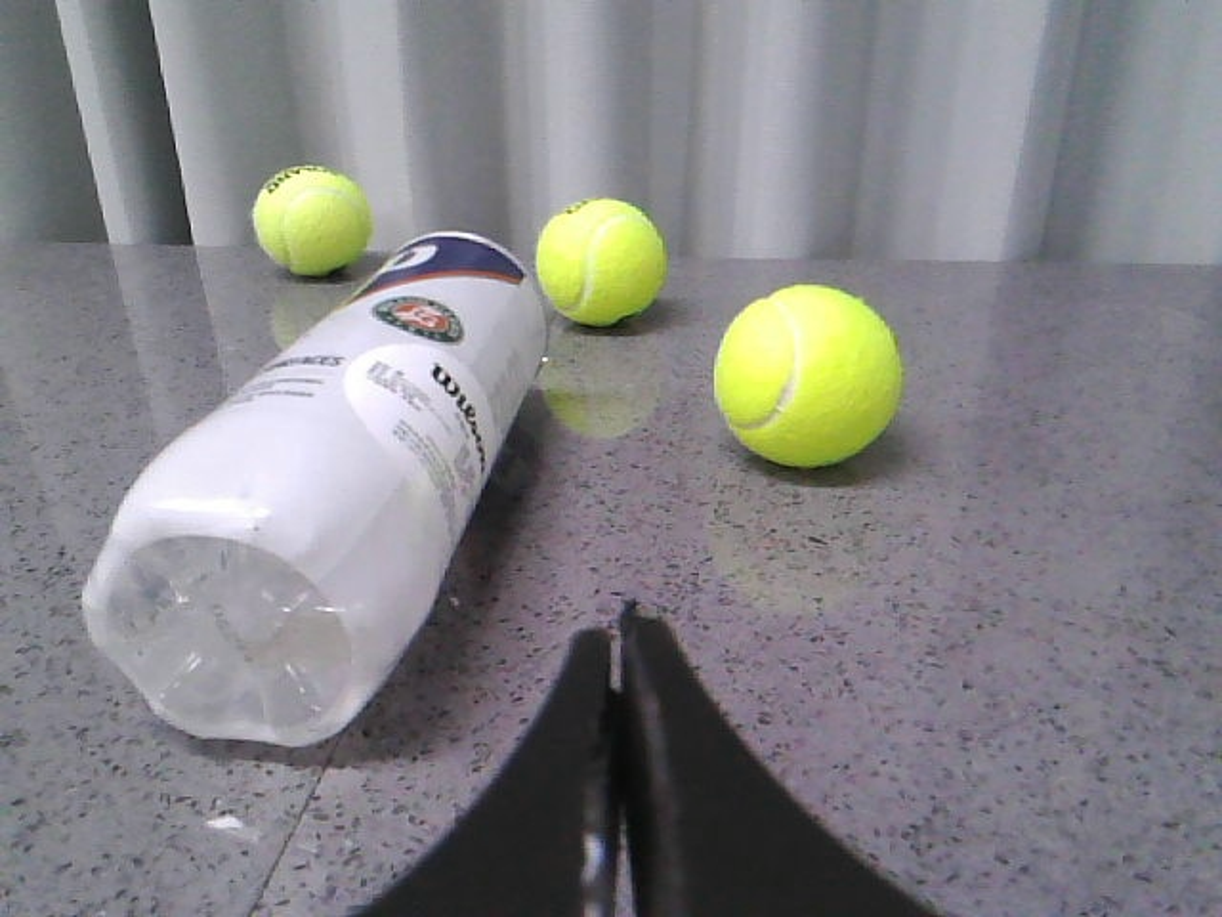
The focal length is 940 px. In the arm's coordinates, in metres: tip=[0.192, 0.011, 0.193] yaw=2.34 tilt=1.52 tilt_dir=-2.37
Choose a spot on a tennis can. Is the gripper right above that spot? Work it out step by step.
Tennis can: at (323, 497)
Where the gripper would land: below the picture
Error right in the picture ~ -0.064 m
Error up in the picture ~ 0.087 m
Picture right, in the arm's axes = (cos(yaw), sin(yaw)) = (cos(2.34), sin(2.34)) = (-0.696, 0.718)
Picture up, in the arm's axes = (-sin(yaw), cos(yaw)) = (-0.718, -0.696)
Move = error right * picture right + error up * picture up = -0.064 * (-0.696, 0.718) + 0.087 * (-0.718, -0.696) = (-0.018, -0.107) m
Goal = tip + move = (0.192, 0.011) + (-0.018, -0.107) = (0.174, -0.096) m
Length of the move = sqrt((-0.018)**2 + (-0.107)**2) = 0.109 m
Lined up (within 0.02 m)? 0.109 >= 0.02, so no
